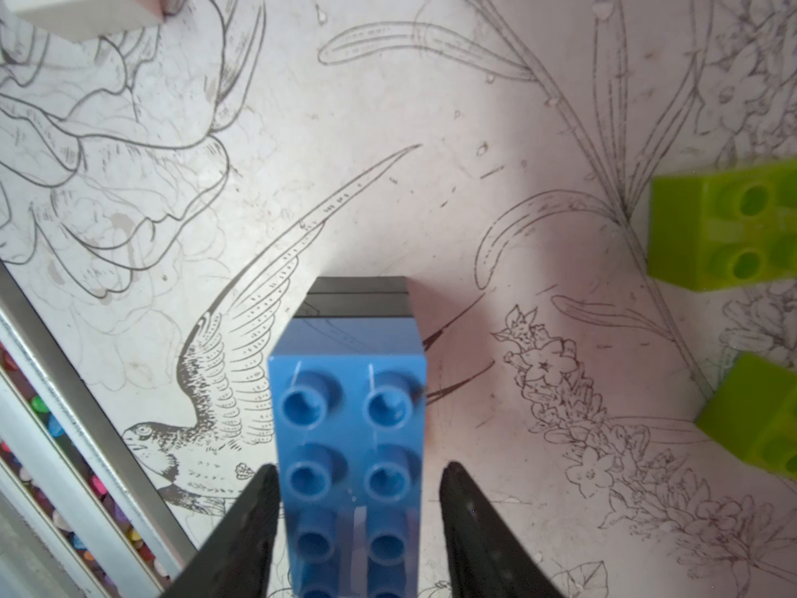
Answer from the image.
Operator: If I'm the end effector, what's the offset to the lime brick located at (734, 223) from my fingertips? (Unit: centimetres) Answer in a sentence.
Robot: The fingertips need to go 10.0 centimetres to the right, 6.3 centimetres up and 2.7 centimetres forward.
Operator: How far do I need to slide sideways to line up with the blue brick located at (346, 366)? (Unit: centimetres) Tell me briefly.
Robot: 0.3 centimetres to the left, roughly.
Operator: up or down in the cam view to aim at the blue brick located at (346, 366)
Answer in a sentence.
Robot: It has to go up to point at the blue brick located at (346, 366).
